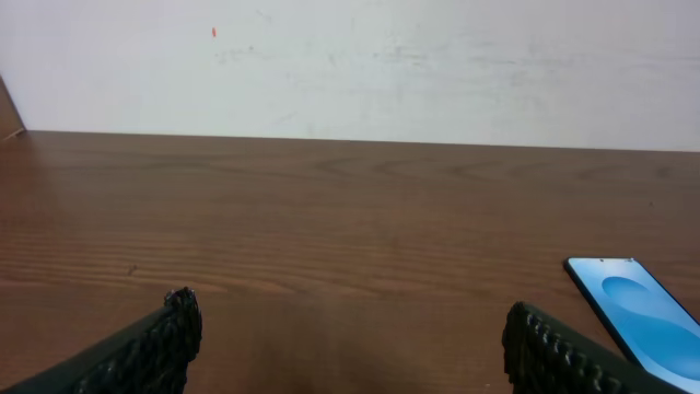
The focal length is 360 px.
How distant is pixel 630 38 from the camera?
1.733ft

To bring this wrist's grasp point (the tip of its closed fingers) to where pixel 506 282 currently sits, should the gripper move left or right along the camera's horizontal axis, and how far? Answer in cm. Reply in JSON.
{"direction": "right", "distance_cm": 14.8}

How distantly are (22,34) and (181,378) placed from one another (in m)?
0.70

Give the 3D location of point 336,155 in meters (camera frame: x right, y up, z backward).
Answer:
(-0.026, 0.065, -0.559)

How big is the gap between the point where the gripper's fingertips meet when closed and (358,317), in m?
0.21

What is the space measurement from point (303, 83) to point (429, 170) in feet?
0.79

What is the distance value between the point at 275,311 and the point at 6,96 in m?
0.63

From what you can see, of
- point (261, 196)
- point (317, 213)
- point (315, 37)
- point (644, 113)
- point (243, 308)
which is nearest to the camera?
point (243, 308)

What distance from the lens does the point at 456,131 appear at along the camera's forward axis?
1.982 ft

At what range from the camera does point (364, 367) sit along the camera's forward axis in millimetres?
259

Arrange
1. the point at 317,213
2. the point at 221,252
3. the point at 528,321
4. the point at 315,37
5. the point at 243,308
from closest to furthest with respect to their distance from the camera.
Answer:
the point at 528,321
the point at 243,308
the point at 221,252
the point at 317,213
the point at 315,37

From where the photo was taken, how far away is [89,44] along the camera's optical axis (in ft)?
1.77

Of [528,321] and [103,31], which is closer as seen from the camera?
[528,321]

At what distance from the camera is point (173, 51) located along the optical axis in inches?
21.44

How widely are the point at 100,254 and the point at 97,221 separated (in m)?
0.07

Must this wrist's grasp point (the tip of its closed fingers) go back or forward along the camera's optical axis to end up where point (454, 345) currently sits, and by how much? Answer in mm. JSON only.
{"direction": "forward", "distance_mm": 183}

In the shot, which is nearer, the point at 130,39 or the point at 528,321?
the point at 528,321

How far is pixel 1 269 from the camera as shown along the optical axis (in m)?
0.33

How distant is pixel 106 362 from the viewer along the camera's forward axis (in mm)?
63

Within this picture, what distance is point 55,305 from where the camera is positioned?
0.30m

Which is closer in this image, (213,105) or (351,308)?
(351,308)

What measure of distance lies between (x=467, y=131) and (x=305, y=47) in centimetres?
29.8

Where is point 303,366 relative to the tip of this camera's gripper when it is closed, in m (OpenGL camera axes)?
(-0.035, -0.089, -0.163)

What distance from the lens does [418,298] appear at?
0.32m

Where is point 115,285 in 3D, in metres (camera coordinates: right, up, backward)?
(-0.215, -0.079, -0.318)

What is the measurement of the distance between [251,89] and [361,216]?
0.30 metres

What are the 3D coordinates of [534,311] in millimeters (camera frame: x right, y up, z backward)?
(44, -27, -85)
